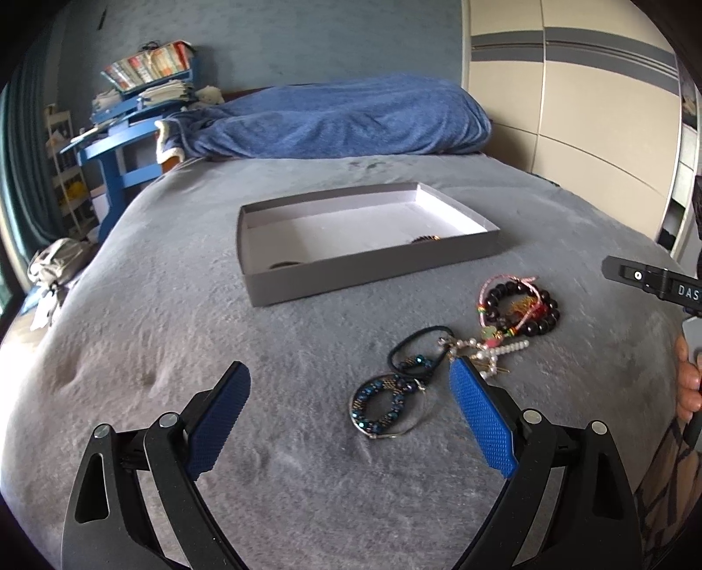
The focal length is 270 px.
<question>How much is the distance from point column 275, row 304 to point column 406, row 275 (centimetres)?</question>
<answer>13.2 cm</answer>
<question>At what distance from the camera does point column 275, row 304 appear (centimetres)?</question>
<answer>23.6 cm</answer>
<question>farther from camera: point column 410, row 333 or point column 549, row 451?</question>
<answer>point column 410, row 333</answer>
